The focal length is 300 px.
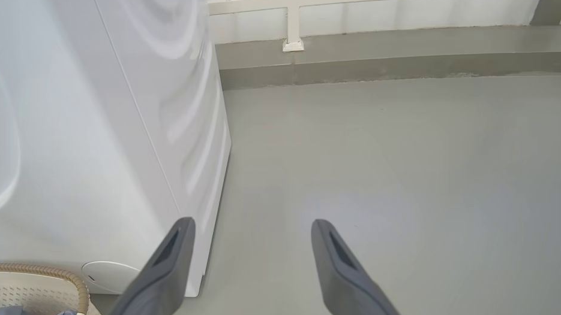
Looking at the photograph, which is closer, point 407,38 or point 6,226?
point 6,226

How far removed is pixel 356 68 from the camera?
796mm

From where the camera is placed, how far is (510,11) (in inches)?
35.09

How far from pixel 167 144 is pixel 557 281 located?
20.31 inches

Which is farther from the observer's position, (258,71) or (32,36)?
(258,71)

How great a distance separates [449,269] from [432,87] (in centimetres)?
50.1

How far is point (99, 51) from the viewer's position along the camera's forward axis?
19.3cm

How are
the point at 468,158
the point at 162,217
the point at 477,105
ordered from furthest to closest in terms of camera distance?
1. the point at 477,105
2. the point at 468,158
3. the point at 162,217

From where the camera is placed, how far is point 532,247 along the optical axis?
0.440 meters

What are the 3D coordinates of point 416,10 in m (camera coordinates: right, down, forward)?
(0.369, -0.403, 0.879)

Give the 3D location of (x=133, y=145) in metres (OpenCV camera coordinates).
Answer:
(-0.121, -0.010, 0.233)

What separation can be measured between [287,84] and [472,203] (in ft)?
1.649

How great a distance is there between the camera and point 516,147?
1.970 feet

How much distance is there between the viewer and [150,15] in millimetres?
270

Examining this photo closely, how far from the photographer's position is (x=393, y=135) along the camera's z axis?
64.8 cm

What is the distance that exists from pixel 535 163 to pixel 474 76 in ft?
1.058

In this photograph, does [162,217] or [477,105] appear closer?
[162,217]

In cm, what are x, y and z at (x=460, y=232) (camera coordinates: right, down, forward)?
(26.8, 11.3, 46.7)

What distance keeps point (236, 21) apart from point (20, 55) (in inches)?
29.17

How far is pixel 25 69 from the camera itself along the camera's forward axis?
0.173 m

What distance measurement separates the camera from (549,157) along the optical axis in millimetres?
576

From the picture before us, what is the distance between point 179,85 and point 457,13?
0.871 m

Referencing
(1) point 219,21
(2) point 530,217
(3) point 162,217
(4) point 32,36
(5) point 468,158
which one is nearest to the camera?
(4) point 32,36
